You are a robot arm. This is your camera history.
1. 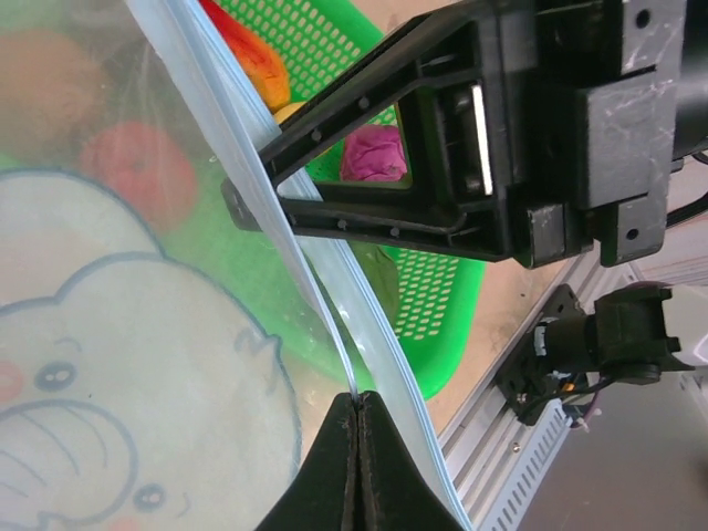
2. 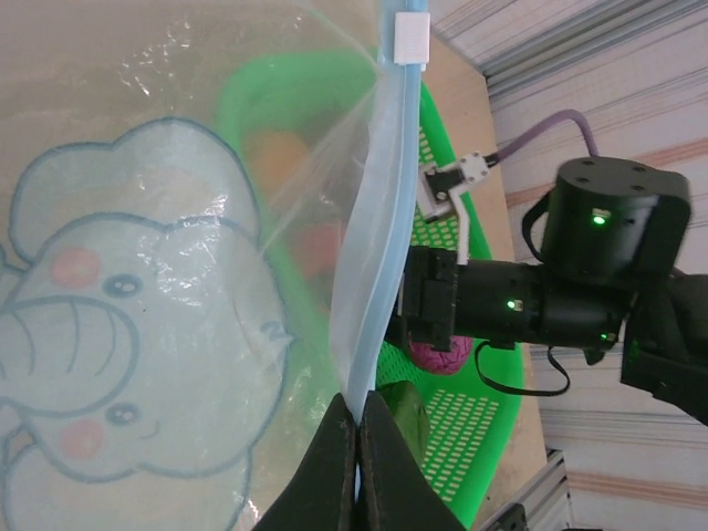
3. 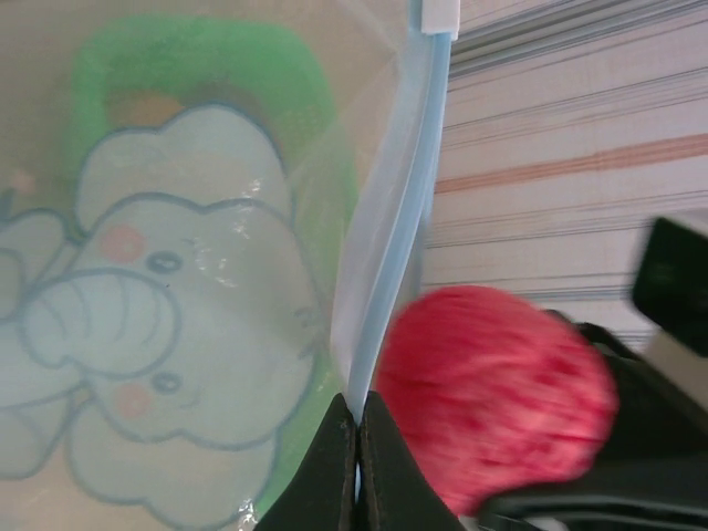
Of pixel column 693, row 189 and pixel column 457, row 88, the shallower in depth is pixel column 693, row 189.
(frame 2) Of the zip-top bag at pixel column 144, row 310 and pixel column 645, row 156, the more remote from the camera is pixel column 645, row 156.
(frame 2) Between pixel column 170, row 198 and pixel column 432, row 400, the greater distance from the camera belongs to pixel column 432, row 400.
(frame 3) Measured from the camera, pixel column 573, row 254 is 0.74 m away.
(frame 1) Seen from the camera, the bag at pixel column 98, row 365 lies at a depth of 0.26 m.
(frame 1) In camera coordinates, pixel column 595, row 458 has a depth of 0.52 m.
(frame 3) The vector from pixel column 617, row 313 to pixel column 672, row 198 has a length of 0.20 m.
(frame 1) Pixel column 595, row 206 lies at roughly 0.10 m from the camera.
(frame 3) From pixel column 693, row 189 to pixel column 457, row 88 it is 0.44 m.
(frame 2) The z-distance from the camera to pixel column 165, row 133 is 0.31 m.
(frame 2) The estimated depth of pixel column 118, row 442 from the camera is 0.26 m.
